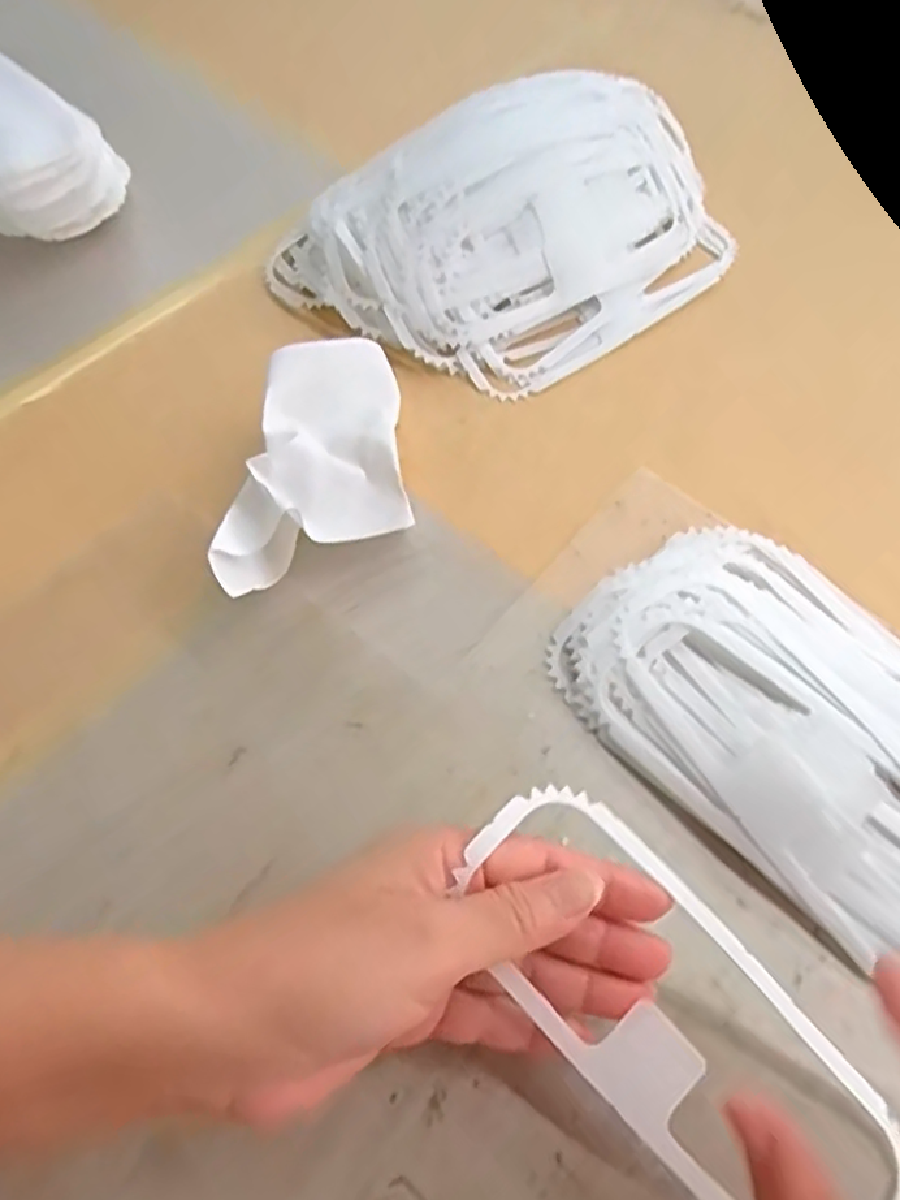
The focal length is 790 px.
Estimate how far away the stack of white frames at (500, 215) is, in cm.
45.9
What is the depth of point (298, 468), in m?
0.356
